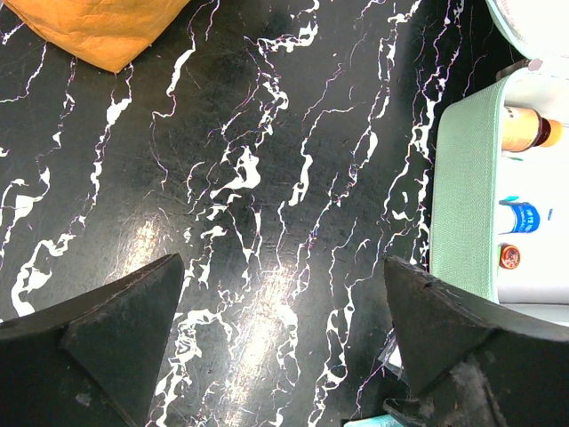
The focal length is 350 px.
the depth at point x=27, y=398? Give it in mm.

63

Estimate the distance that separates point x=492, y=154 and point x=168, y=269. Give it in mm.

277

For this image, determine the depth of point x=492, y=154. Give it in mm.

286

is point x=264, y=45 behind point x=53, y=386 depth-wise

yes

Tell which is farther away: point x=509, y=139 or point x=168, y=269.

point x=509, y=139

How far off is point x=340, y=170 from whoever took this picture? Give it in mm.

343

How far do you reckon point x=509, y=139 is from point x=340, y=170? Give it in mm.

165

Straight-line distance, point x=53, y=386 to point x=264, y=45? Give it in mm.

330

